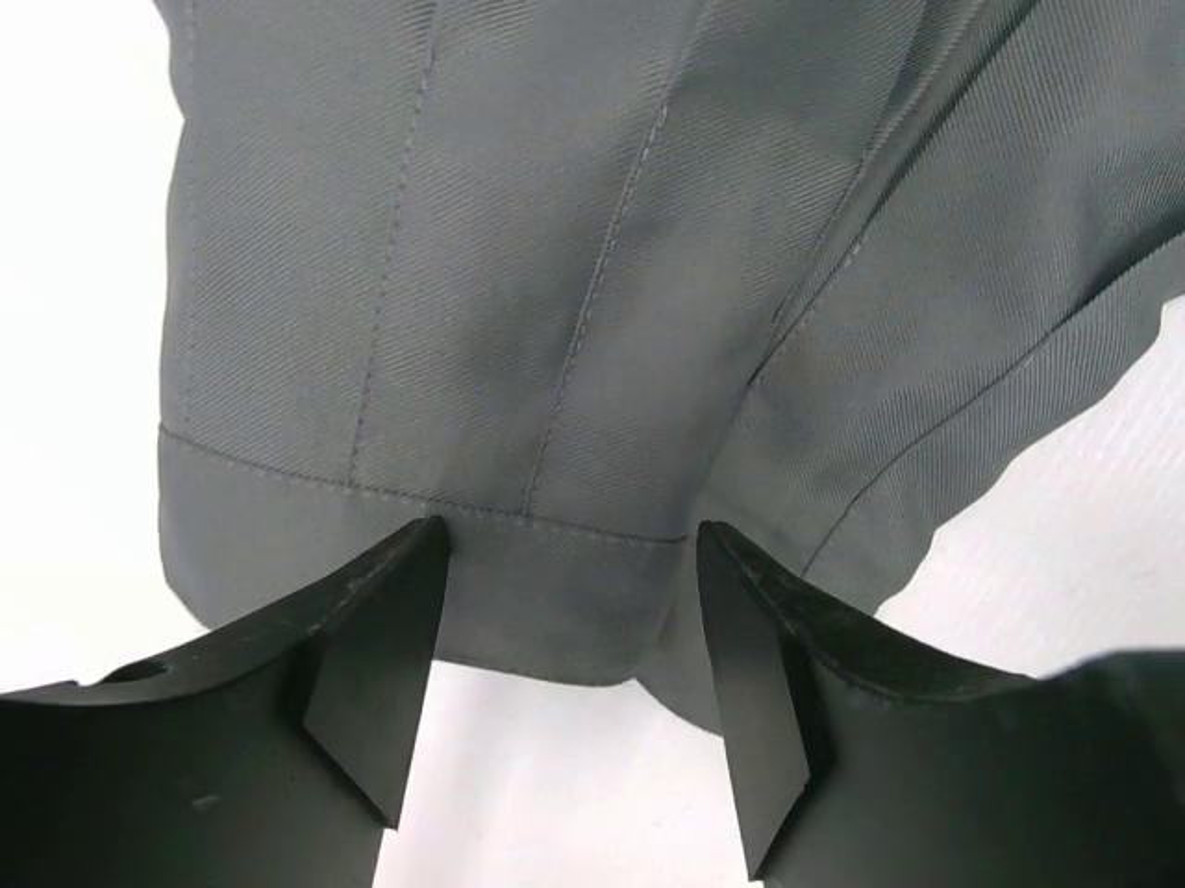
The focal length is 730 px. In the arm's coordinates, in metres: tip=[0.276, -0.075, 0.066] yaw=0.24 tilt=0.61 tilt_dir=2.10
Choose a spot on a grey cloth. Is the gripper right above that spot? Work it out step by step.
Grey cloth: pixel (611, 243)
Spot straight below the gripper: (571, 529)
Gap right in the image ≈ 0.010 m
Gap up in the image ≈ 0.058 m
Image right, in the arm's axes = (cos(yaw), sin(yaw)) = (cos(0.24), sin(0.24)) = (0.971, 0.238)
Image up, in the arm's axes = (-sin(yaw), cos(yaw)) = (-0.238, 0.971)
Move = gap right × image right + gap up × image up = 0.010 × (0.971, 0.238) + 0.058 × (-0.238, 0.971) = (-0.004, 0.059) m
Target = tip + move = (0.276, -0.075) + (-0.004, 0.059) = (0.272, -0.016) m
Distance to move = √((-0.004)² + 0.059²) = 0.059 m
Lined up (within 0.02 m)? 0.059 ≥ 0.02, so no
